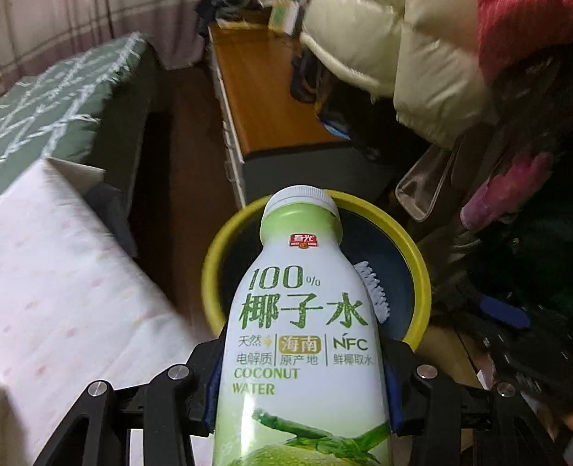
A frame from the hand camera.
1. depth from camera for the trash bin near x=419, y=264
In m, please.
around 0.291 m
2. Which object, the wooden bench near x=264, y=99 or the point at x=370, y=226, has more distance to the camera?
the wooden bench near x=264, y=99
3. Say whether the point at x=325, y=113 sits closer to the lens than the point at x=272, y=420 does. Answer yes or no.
no
